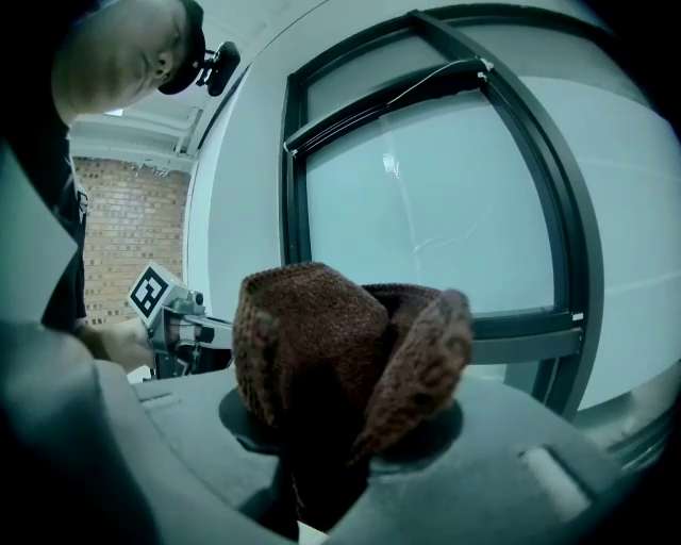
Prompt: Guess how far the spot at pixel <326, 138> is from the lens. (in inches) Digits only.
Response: 22.8

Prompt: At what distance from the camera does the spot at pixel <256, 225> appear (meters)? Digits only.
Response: 0.572

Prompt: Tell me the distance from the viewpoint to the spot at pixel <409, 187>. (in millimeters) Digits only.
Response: 448

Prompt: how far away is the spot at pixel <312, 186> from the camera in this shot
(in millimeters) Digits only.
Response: 675

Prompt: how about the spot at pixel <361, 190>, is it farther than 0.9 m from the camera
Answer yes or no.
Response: no

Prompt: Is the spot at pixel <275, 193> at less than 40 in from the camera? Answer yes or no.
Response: yes

